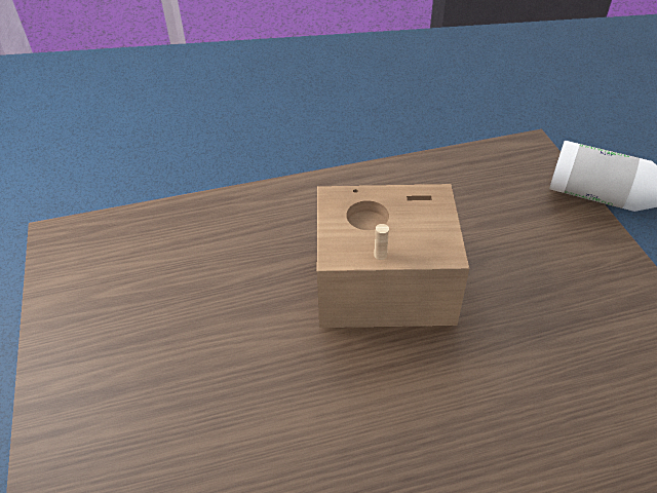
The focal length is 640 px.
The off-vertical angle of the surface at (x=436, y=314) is 0 degrees.
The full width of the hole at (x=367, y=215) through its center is 3.7 centimetres.
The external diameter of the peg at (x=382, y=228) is 1.0 centimetres.
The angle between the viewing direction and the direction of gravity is 44 degrees.
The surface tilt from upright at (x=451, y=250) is 90 degrees.
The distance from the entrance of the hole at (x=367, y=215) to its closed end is 1.2 centimetres.
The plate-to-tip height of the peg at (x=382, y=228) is 3.0 centimetres.
